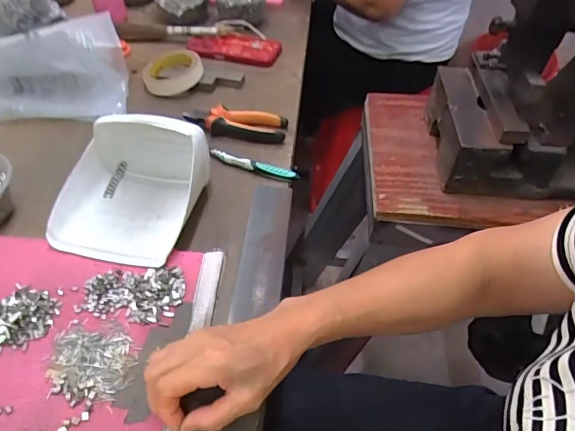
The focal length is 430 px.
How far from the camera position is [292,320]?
35.6 centimetres

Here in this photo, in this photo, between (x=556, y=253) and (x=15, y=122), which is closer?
(x=556, y=253)

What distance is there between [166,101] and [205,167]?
0.824ft

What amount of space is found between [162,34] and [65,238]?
0.534 metres

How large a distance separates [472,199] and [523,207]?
0.211ft

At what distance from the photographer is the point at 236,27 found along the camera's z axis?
0.831 metres

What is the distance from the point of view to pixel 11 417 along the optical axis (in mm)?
340

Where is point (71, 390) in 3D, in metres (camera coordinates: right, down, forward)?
(-0.190, 0.153, 0.357)

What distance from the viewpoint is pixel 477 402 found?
0.515 m

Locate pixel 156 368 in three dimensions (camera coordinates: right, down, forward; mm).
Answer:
(-102, 119, 324)

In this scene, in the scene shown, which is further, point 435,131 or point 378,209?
point 435,131

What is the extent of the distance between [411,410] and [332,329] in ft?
0.679

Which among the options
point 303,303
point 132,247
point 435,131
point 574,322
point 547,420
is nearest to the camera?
point 547,420

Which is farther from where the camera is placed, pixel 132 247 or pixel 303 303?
pixel 132 247

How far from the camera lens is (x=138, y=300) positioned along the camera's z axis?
42.2 cm

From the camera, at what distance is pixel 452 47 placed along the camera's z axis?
1.152 m

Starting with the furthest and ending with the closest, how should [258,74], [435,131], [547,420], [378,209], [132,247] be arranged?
[258,74] → [435,131] → [378,209] → [132,247] → [547,420]

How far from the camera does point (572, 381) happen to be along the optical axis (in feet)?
0.897

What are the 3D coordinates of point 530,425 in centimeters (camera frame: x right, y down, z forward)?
(15.6, 13.6, 28.3)

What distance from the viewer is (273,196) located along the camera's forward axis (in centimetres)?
54.5

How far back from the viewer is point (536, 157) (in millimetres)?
575

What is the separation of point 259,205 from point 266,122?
0.169 meters

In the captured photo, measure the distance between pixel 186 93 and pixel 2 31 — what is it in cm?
40.3
